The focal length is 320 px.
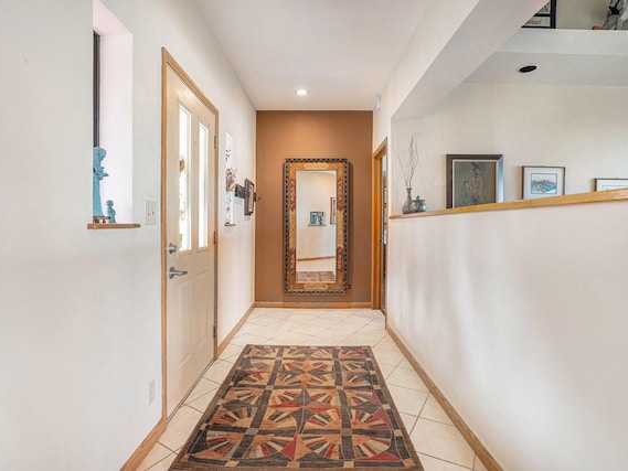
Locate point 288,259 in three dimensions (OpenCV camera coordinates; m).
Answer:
(-0.35, 0.33, 4.39)

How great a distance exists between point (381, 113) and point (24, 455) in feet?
13.0

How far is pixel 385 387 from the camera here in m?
2.25

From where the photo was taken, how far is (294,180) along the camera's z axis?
4.34 metres

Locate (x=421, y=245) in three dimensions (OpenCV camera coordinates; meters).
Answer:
(0.83, 0.08, 2.50)

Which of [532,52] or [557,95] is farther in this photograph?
[557,95]

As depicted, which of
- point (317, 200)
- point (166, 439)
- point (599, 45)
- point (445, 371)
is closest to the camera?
point (166, 439)

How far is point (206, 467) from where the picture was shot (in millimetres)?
1484

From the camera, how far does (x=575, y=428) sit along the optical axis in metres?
1.02

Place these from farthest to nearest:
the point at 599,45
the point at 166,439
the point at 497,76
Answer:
the point at 497,76, the point at 599,45, the point at 166,439

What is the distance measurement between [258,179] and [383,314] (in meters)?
2.45

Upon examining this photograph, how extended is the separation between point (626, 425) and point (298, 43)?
9.80 feet

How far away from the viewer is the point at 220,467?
1485 mm

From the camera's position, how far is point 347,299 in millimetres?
4414

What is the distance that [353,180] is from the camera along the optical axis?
4.35 metres

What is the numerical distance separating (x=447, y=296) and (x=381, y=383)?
2.73ft

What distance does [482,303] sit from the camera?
5.18ft

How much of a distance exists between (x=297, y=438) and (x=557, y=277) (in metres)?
1.43

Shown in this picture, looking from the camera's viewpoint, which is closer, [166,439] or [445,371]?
[166,439]

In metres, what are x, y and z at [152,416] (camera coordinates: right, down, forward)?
(-0.82, 0.92, 1.63)

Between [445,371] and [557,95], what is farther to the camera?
[557,95]

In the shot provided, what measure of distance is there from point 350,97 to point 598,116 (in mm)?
2508

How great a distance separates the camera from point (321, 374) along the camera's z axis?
7.99 ft
